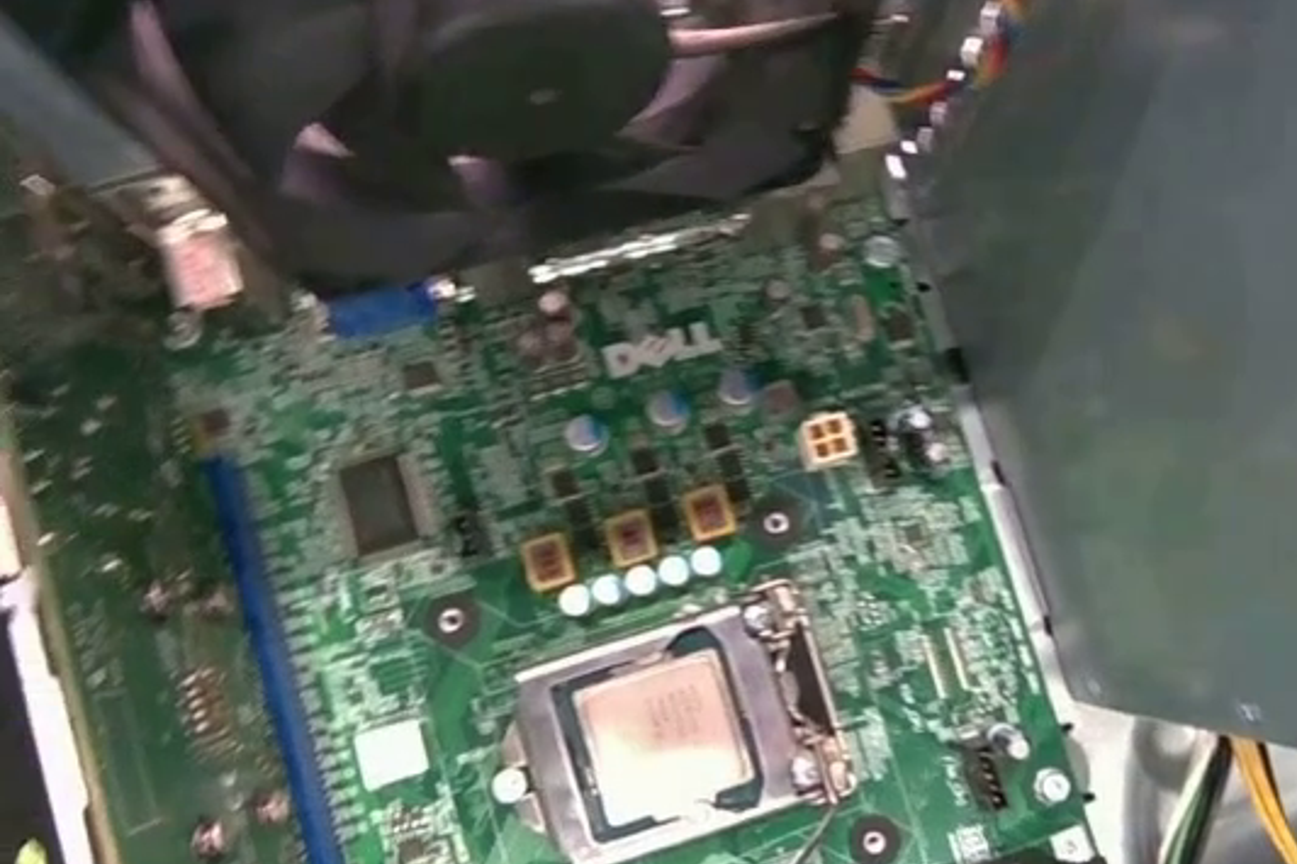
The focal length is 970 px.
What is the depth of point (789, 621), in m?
0.22
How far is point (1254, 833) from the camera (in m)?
0.24
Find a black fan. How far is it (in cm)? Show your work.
Pixel: (407, 96)
Opposite edges: (108, 98), (845, 98)
Size in pixels = 845 - 108 = 737 px
Physical size ≈ 9.9 cm
Depth = focal length · physical size / size in pixels = 970 · 9.9 / 737 = 13.0 cm
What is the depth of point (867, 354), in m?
0.23
